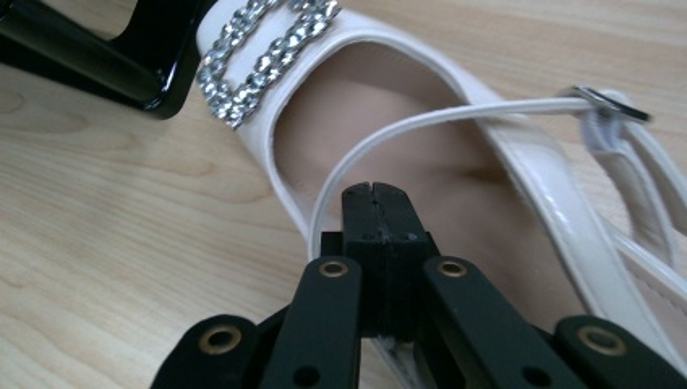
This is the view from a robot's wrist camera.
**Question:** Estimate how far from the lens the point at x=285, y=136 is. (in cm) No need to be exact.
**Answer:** 16 cm

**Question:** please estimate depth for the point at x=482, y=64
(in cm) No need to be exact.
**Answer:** 15 cm

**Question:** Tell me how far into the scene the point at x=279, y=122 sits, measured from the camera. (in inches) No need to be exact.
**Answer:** 7 in

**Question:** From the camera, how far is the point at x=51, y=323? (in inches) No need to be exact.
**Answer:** 7 in

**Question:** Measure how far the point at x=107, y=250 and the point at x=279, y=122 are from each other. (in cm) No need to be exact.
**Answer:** 11 cm

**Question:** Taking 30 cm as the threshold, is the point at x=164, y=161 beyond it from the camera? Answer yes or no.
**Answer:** No

